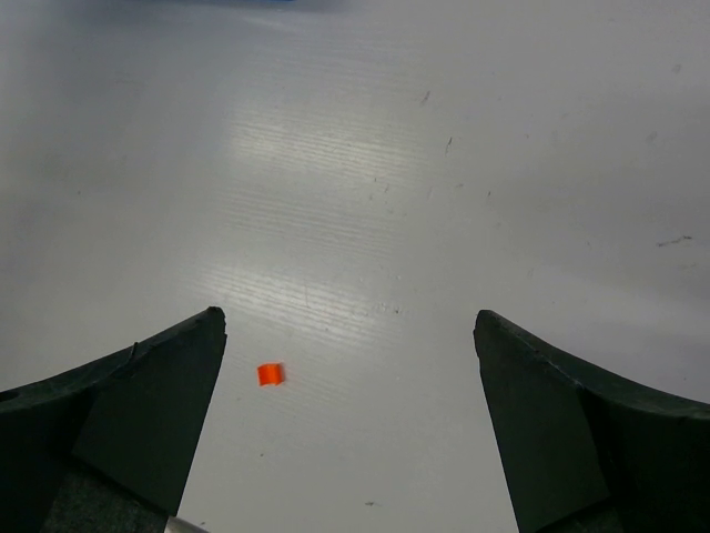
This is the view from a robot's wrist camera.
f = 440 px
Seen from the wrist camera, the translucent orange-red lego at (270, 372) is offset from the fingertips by 7 cm left.
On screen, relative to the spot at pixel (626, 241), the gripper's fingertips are lower.
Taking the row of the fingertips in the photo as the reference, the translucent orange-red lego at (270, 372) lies below it.
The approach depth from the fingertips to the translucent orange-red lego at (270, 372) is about 8 cm.
